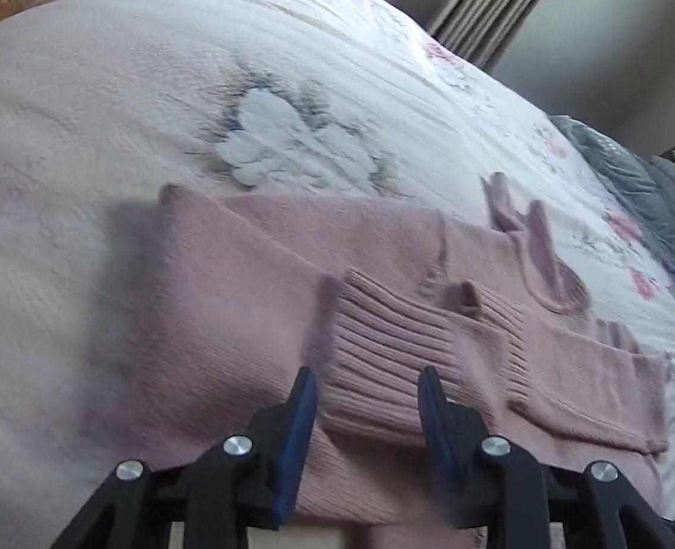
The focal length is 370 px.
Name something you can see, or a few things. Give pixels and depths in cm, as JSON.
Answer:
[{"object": "bed", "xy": [68, 149], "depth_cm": 16.5}]

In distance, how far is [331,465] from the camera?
136 millimetres

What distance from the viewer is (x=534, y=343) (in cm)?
28.4

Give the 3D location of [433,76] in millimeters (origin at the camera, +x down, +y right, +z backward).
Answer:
(-446, 206, -717)

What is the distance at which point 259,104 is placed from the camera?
0.860 feet

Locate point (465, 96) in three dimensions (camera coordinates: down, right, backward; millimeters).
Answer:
(-412, 285, -732)

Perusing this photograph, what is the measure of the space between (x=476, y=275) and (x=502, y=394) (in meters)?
0.106

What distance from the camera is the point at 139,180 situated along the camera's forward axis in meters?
0.180

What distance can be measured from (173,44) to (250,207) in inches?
7.67

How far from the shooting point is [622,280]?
47.8 centimetres

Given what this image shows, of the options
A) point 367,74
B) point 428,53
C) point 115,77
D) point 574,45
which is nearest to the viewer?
point 115,77

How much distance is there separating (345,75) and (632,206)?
98.4 centimetres

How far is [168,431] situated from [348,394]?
0.255ft

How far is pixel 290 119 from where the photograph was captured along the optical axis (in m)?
0.272

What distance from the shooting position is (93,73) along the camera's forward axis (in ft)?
0.649

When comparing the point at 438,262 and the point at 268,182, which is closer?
the point at 268,182

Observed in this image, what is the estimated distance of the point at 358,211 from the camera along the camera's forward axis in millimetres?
245

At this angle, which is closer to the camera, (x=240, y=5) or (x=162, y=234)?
(x=162, y=234)
